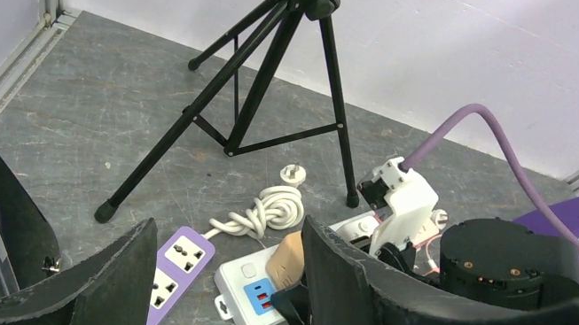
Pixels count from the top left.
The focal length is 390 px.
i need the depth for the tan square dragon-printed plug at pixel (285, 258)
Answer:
Approximately 405 mm
